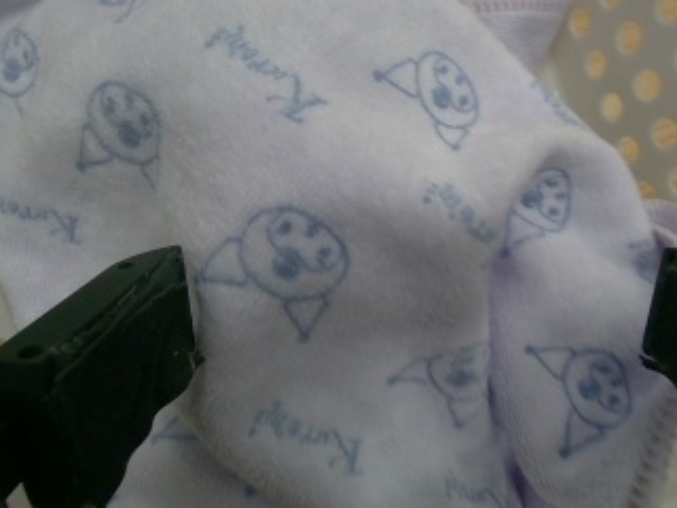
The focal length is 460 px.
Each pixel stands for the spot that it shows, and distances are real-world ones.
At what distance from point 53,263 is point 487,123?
12.0 cm

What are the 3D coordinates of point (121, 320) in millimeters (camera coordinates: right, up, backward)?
(-31, -9, -67)

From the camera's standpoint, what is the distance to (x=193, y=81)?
3.66 inches

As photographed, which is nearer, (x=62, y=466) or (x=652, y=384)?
(x=62, y=466)

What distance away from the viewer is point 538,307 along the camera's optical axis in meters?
0.112

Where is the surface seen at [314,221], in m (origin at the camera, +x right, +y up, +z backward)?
(-0.004, 0.006, -0.087)

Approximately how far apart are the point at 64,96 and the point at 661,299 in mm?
136

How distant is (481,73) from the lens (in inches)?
4.37

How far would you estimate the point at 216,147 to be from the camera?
0.090 meters

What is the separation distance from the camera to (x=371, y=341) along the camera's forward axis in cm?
9.9

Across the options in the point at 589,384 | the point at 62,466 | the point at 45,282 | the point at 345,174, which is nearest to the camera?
the point at 62,466

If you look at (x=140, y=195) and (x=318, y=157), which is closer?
(x=318, y=157)

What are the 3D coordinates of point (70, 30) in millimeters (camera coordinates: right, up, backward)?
(-64, 53, -114)

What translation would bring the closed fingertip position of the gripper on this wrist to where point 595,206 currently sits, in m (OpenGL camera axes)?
(0.050, 0.020, -0.003)

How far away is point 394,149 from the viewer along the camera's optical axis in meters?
0.090

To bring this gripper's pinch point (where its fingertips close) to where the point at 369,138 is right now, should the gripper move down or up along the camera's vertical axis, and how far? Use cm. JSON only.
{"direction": "up", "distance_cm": 3.0}

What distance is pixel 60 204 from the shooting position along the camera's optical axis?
0.123 metres

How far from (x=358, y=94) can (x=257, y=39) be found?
0.023 meters

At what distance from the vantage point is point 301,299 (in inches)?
3.60

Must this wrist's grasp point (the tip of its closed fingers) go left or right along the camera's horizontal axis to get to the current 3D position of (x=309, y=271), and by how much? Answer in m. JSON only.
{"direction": "left", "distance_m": 0.023}

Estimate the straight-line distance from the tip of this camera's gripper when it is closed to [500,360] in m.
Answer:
0.030

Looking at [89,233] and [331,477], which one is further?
[89,233]

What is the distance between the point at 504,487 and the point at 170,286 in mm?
103

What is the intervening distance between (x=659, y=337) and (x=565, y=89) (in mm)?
111

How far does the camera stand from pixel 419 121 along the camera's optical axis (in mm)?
98

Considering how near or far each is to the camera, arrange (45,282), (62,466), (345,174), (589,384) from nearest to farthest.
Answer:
(62,466)
(345,174)
(589,384)
(45,282)

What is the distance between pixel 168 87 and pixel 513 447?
11.8 centimetres
